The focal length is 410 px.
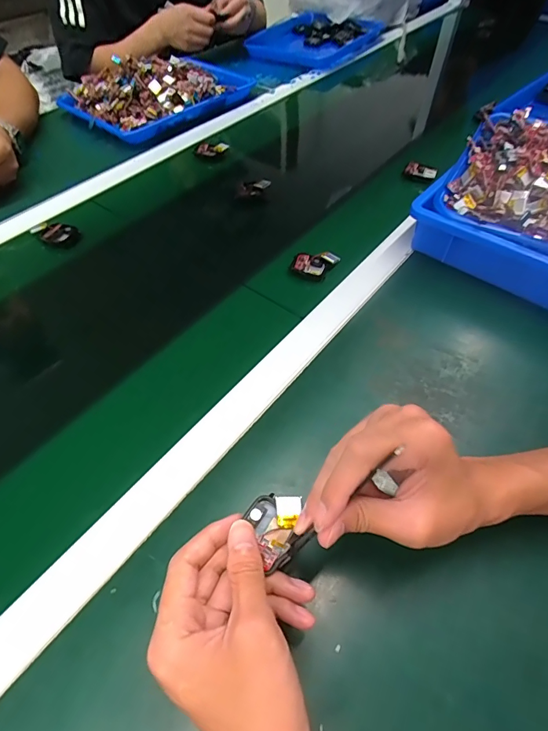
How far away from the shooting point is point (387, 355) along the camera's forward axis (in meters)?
0.434

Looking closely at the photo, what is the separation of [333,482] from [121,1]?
1207 millimetres

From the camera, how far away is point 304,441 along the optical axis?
1.229 ft

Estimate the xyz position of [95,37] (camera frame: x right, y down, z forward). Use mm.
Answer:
(-410, -753, 938)

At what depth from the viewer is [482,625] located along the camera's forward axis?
29.4cm

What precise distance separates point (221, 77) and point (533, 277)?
0.786 metres

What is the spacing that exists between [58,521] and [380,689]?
0.287m

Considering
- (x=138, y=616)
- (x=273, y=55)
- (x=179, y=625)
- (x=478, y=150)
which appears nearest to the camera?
(x=179, y=625)

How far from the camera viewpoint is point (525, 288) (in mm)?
472

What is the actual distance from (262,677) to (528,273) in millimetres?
463

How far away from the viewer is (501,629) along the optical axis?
29.3 cm

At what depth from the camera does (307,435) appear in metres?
0.377

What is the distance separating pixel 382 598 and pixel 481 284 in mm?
381

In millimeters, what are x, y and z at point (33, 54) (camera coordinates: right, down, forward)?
(-1056, -1366, 1792)

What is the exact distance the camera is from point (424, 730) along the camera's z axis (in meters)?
0.256

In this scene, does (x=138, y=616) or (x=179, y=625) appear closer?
(x=179, y=625)

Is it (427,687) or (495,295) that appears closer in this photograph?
(427,687)

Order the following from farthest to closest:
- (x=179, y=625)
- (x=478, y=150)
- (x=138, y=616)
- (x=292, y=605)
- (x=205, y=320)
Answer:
(x=478, y=150), (x=205, y=320), (x=138, y=616), (x=292, y=605), (x=179, y=625)

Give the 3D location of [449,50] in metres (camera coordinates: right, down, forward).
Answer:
(0.587, -1.057, 1.369)

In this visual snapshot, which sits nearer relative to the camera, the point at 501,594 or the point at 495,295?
the point at 501,594

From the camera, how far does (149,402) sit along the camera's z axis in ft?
1.334

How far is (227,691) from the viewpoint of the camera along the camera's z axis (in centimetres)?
20.6

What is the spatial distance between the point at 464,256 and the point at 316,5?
40.40 inches
